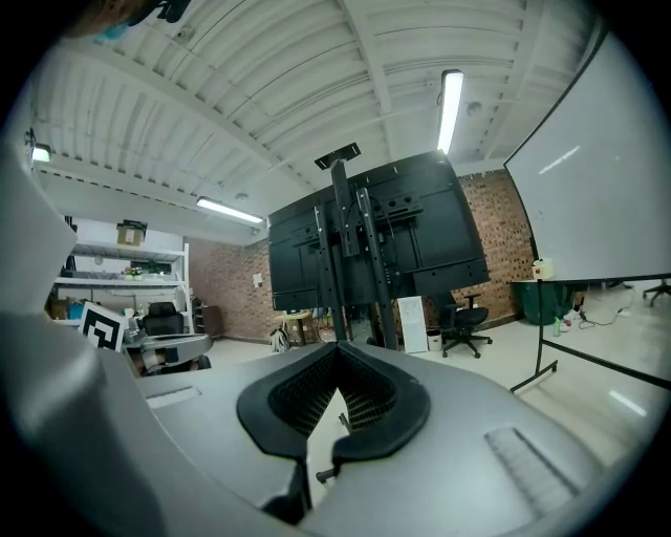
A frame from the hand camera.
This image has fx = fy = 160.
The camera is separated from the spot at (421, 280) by 2.0 feet.
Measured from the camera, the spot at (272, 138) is 5.1 feet away.
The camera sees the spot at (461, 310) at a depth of 5.3 feet.
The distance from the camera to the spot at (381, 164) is 7.6 feet.
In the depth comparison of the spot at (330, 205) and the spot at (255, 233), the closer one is the spot at (330, 205).
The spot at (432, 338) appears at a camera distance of 5.7 feet.
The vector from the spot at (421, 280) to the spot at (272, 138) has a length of 7.1 feet.
